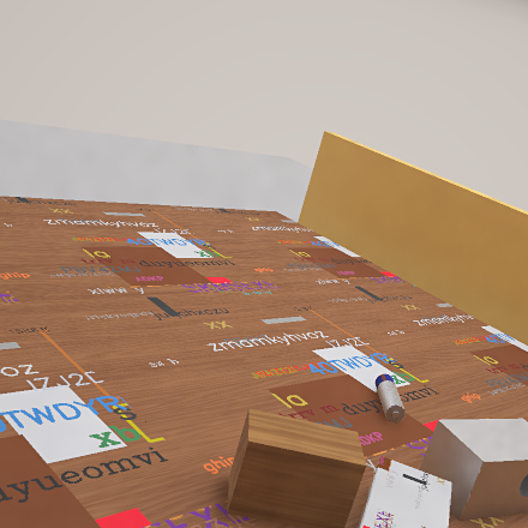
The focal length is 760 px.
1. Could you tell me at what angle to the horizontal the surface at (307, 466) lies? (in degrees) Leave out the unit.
90
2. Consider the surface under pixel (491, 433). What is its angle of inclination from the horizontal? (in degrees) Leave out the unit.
0
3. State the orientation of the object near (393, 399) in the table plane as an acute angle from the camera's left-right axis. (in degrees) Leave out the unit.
90
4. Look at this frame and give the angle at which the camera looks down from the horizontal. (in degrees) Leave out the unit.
17
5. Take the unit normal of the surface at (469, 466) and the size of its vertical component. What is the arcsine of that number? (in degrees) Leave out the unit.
0
